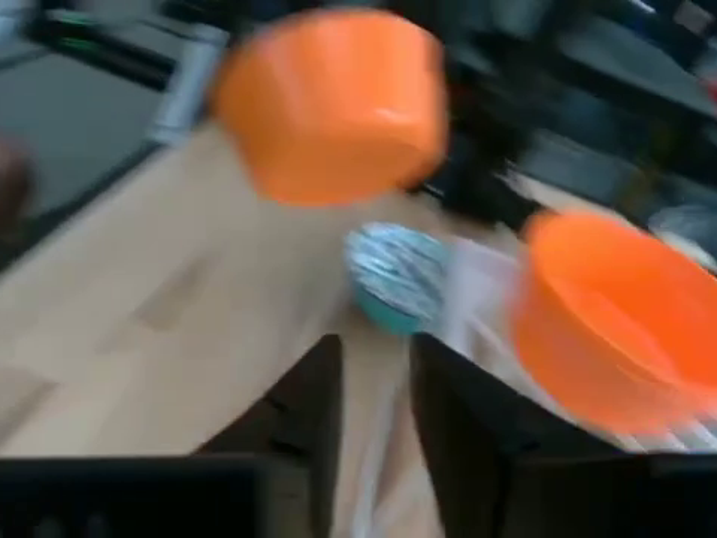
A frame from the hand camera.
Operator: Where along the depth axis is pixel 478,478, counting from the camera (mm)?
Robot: 66 mm from the camera.
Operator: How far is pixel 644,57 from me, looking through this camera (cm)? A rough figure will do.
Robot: I'd estimate 121 cm.
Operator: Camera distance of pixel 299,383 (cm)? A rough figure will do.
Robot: It's about 8 cm away.
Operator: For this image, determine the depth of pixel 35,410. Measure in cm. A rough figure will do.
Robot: Roughly 30 cm.
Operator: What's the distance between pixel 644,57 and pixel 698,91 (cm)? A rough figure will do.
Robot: 19 cm or so.
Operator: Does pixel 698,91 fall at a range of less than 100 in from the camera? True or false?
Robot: true
